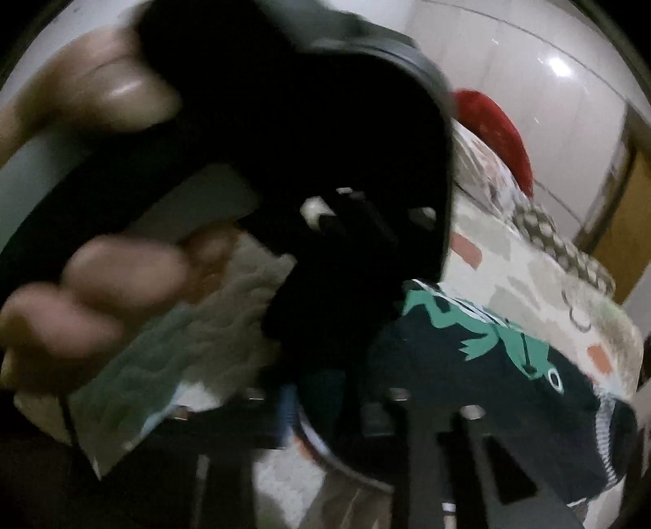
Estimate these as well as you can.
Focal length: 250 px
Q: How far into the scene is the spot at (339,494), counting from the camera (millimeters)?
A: 78 mm.
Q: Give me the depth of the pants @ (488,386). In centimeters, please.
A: 12 cm.
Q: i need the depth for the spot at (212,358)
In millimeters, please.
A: 108 mm.
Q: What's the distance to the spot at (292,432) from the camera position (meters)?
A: 0.09 m.
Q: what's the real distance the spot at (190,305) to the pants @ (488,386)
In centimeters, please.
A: 19 cm.
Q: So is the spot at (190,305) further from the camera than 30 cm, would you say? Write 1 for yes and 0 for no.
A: 0
